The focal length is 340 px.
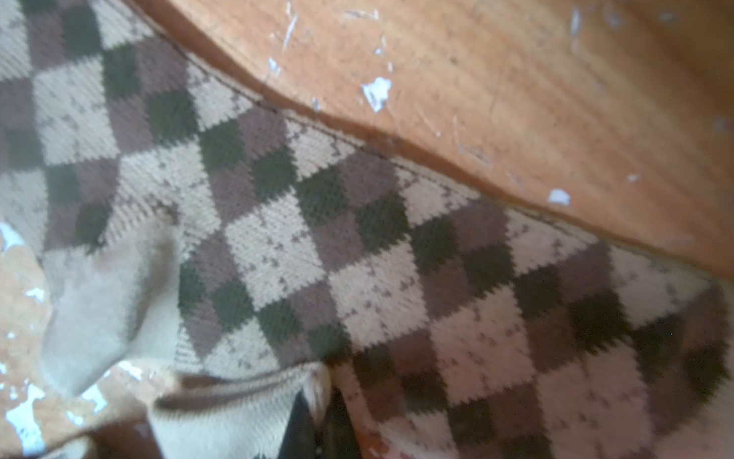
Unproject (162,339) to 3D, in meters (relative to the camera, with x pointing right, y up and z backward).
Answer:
(-0.061, -0.030, -0.093)

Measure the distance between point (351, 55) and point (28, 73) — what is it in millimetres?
87

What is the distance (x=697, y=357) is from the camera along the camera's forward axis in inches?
3.78

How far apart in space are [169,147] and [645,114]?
0.115m

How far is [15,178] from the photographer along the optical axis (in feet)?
0.274

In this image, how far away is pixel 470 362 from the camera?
0.097m

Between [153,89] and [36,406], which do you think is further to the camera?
[36,406]

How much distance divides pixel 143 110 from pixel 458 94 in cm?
8.0

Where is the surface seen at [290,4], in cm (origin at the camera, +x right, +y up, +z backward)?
(-1.9, 5.1, -7.8)

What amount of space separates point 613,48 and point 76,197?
13.9 cm

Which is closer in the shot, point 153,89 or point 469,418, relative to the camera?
point 153,89

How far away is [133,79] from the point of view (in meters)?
0.078

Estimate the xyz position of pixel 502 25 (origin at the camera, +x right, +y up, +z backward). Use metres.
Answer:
(0.030, 0.043, -0.080)

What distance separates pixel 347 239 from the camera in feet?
0.292

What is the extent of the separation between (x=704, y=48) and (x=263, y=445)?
0.144 m

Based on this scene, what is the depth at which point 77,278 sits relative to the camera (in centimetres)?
8.4

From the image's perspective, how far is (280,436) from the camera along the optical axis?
0.099m

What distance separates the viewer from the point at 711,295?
94mm

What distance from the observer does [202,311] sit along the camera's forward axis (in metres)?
0.092

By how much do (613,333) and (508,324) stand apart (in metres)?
0.025

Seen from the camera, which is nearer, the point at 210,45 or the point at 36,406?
the point at 210,45
